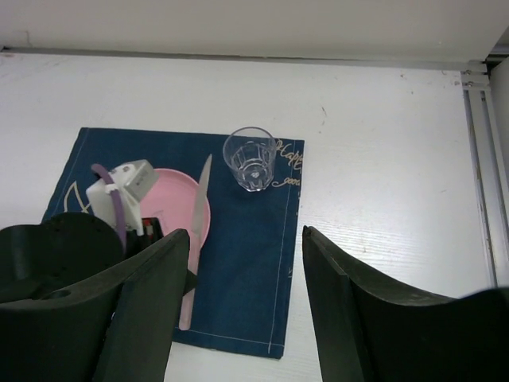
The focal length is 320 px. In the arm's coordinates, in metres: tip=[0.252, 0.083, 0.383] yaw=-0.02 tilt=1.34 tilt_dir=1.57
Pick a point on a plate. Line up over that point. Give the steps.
Plate: at (169, 202)
Where the gripper would land: (278, 314)
Offset right in the image: about -0.185 m
Offset up in the image: about 0.187 m
Image right, in the arm's axes = (cos(yaw), sin(yaw)) = (cos(-0.02), sin(-0.02)) = (1.000, -0.020)
Image up, in the arm's axes = (-sin(yaw), cos(yaw)) = (0.020, 1.000)
Move = offset right * image right + offset up * image up = -0.185 * (1.000, -0.020) + 0.187 * (0.020, 1.000) = (-0.181, 0.191) m
New position = tip + move = (0.252, 0.083) + (-0.181, 0.191) = (0.071, 0.274) m
Length of the move = sqrt((-0.181)^2 + 0.191^2) = 0.263 m
Lined up already (within 0.02 m)? 0.263 >= 0.02, so no
